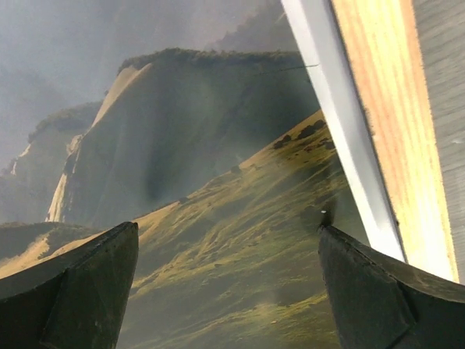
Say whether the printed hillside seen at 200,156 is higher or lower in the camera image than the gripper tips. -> higher
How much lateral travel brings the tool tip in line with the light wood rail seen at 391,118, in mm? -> 49 millimetres to the right
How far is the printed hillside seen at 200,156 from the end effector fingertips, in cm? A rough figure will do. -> 4 centimetres
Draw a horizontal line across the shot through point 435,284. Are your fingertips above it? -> yes
